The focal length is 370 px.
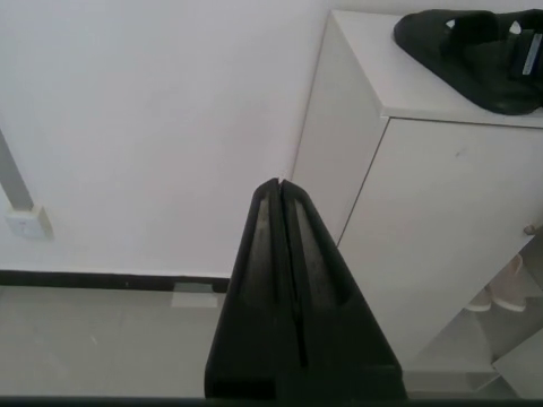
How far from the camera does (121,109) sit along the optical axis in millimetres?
661

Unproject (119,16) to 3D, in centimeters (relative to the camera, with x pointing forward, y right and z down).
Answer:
(56.0, -24.0, -29.4)

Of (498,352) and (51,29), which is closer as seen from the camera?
(51,29)

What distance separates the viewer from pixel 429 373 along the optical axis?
1019 mm

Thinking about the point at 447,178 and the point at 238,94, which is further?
the point at 238,94

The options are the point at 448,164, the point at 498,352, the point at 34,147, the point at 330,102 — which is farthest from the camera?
the point at 498,352

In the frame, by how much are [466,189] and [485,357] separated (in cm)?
70.5

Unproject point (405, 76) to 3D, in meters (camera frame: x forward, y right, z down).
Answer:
(0.420, 0.149, -0.142)

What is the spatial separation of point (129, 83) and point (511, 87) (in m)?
0.561

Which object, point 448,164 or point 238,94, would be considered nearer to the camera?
point 448,164

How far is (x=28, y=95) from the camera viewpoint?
62.5cm

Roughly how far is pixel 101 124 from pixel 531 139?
2.188ft

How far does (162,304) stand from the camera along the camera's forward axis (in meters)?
1.024

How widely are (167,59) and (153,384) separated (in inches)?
30.10

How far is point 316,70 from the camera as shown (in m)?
0.642

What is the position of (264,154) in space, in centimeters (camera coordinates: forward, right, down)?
(75.9, -1.8, -10.1)

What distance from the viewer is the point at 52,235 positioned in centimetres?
86.5

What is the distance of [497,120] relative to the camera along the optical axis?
1.269 ft

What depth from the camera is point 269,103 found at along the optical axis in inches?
26.88

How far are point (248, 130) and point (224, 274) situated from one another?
0.448 meters

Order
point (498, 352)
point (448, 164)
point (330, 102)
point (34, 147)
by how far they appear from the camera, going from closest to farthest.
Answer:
point (448, 164), point (330, 102), point (34, 147), point (498, 352)

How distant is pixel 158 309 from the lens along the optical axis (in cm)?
101.3

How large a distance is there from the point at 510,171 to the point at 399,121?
0.565 feet
